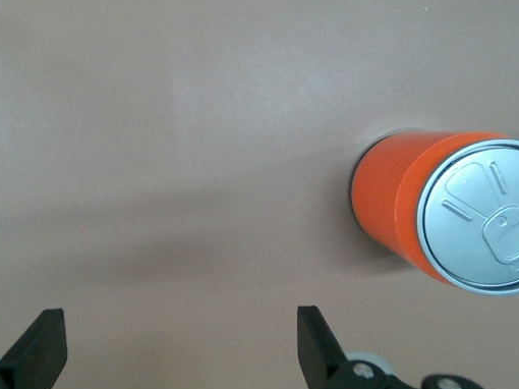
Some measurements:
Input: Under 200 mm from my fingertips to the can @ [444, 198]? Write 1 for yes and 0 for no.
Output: 0
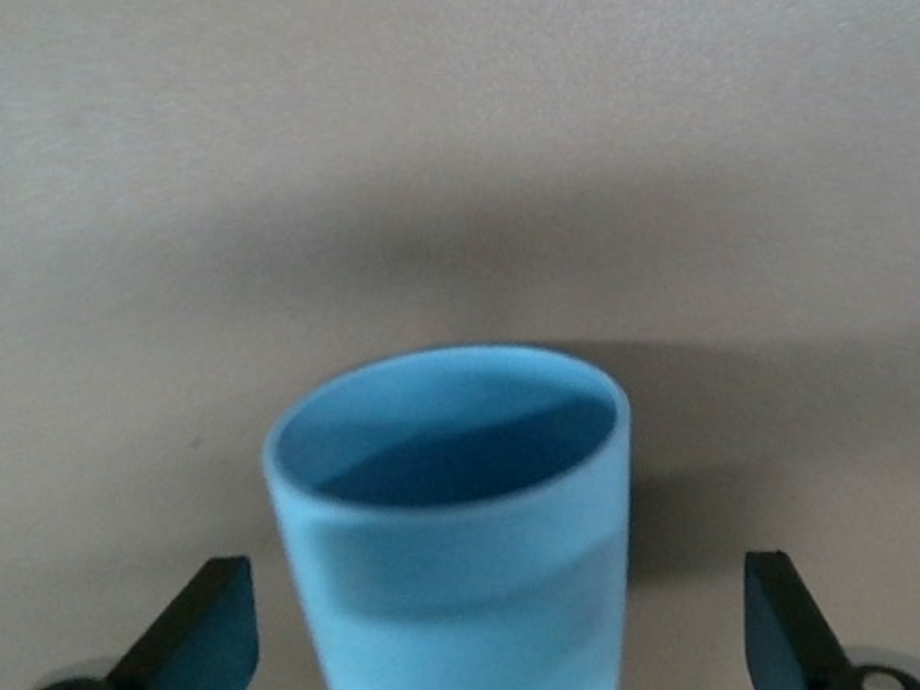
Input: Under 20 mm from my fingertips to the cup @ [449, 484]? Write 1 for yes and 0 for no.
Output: 0
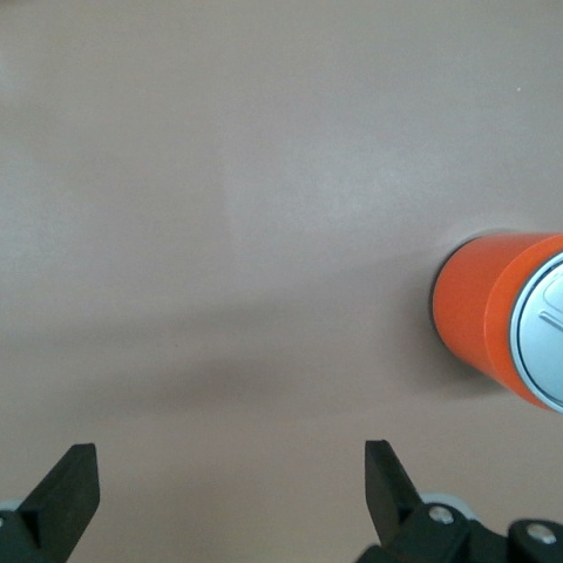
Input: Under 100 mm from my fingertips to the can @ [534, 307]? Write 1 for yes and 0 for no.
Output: 0
